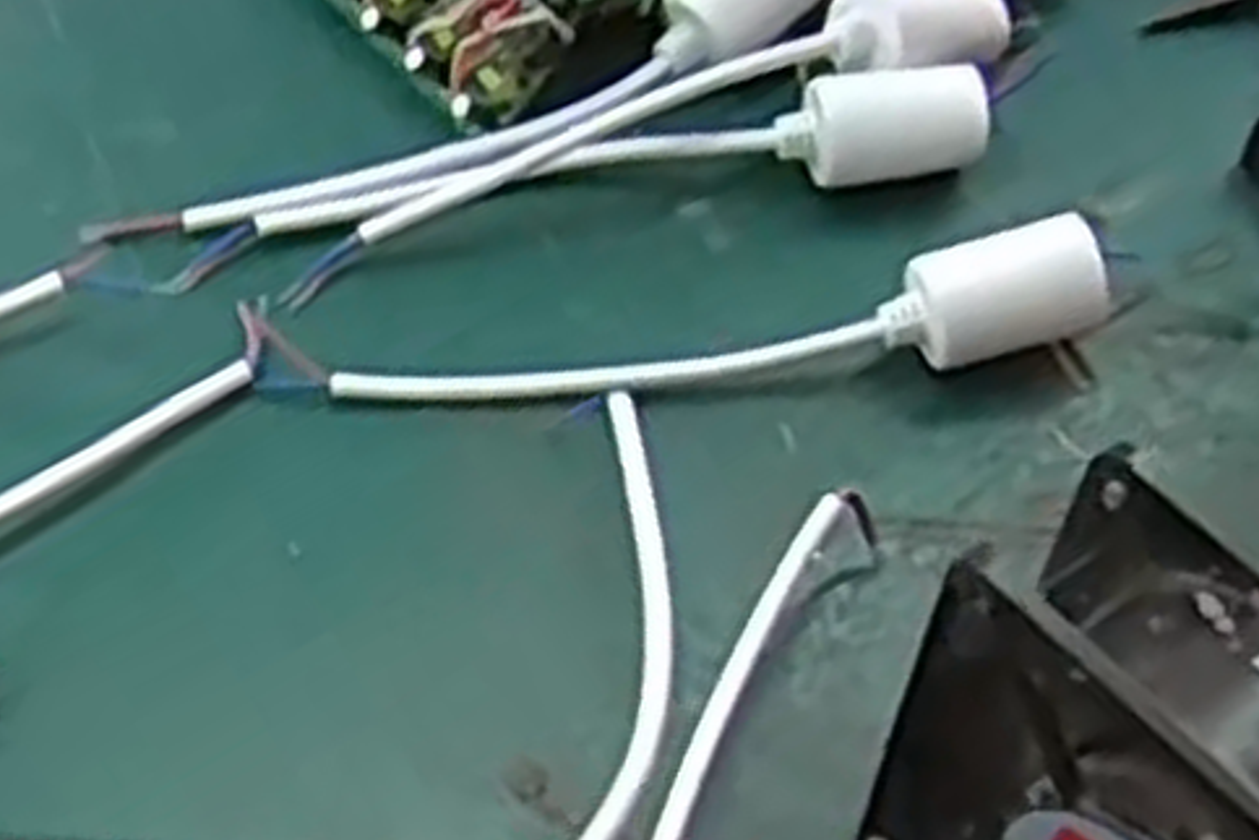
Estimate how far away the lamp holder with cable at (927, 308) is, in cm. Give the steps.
Edges: (281, 386), (1113, 274)
True span ≈ 20.3 cm
Apparent span = √((1113 − 281)² + (386 − 274)²) = 840 px
Focal length ≈ 1940 px
Distance = focal length × true span ÷ apparent span = 1940 × 20.3 ÷ 840 = 46.9 cm
